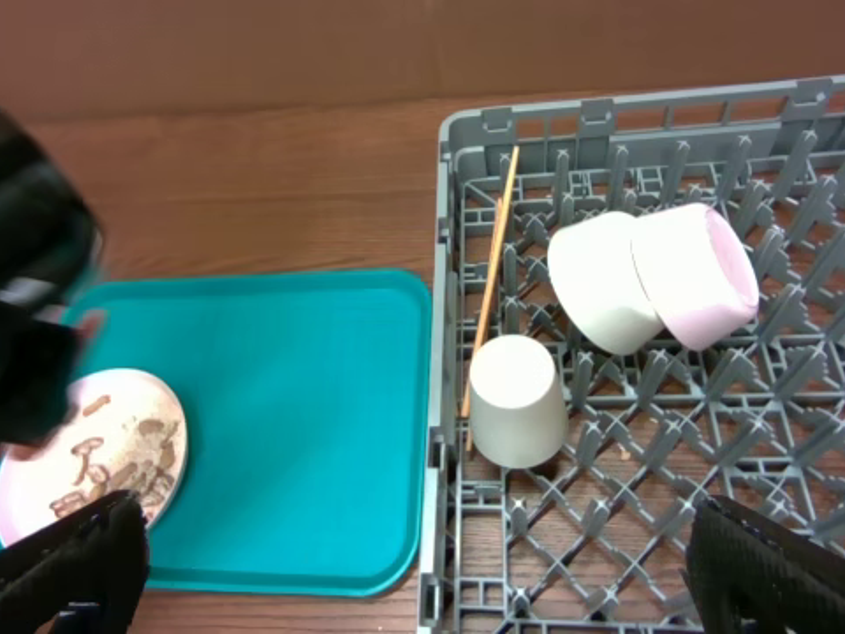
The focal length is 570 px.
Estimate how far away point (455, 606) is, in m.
0.414
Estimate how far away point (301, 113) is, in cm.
76.5
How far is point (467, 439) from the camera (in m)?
0.479
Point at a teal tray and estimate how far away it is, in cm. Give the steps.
Location: (286, 353)
Endpoints: (249, 277), (249, 590)
Apparent size = 590 - 277 = 313 px
Actual size ≈ 30.7 cm
Depth = focal length · actual size / apparent size = 570 · 30.7 / 313 = 55.9 cm
